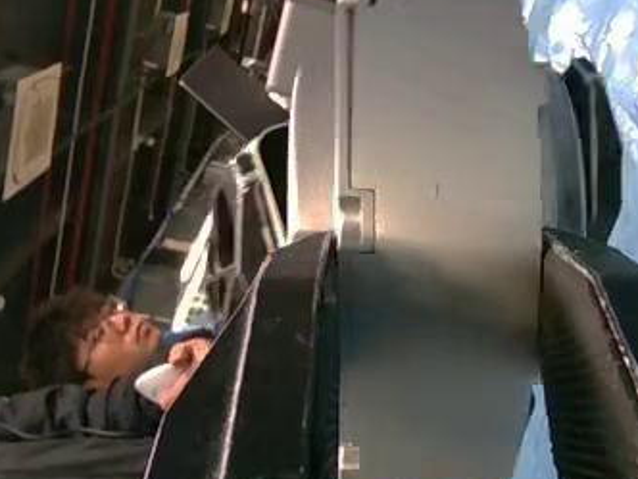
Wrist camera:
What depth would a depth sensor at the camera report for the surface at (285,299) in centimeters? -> 8.0 centimeters
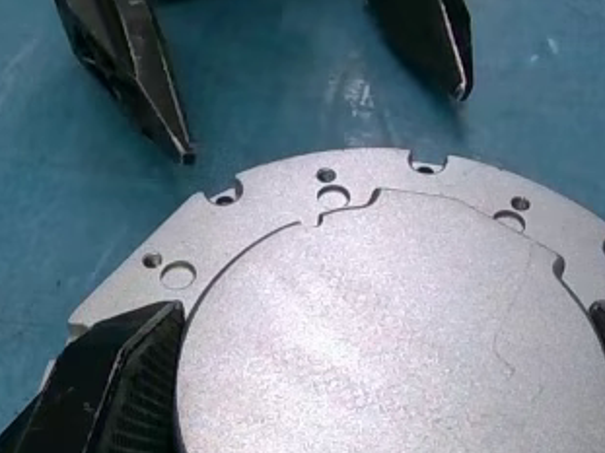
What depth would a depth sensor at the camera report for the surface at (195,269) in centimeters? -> 10.6 centimeters
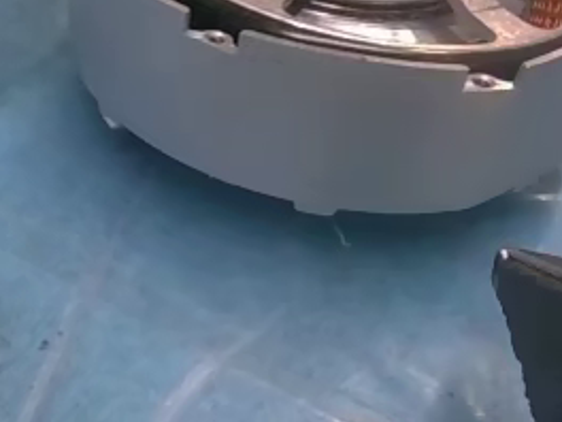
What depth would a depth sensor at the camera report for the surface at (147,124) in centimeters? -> 11.9 centimeters
